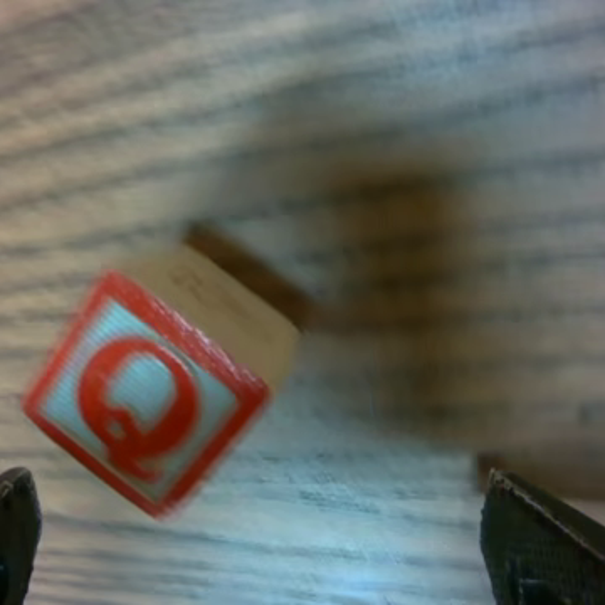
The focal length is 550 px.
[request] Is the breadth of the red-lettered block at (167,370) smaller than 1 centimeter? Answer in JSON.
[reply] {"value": false}
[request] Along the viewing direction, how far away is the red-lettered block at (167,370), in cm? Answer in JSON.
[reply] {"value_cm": 7.7}
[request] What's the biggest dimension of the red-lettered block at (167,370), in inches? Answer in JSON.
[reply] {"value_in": 1.6}
